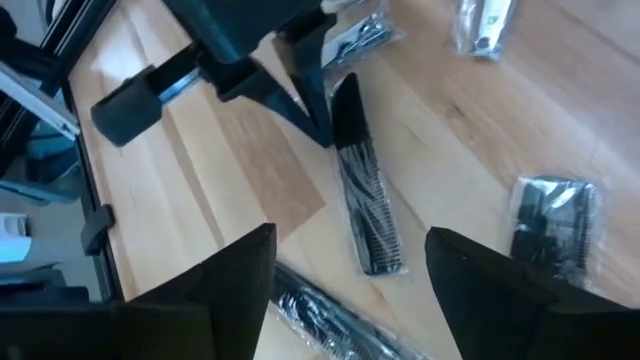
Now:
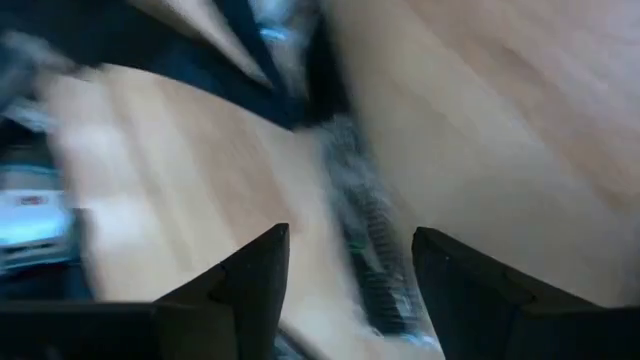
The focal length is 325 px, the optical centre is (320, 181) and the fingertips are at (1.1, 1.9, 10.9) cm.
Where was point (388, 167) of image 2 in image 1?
[388, 172]
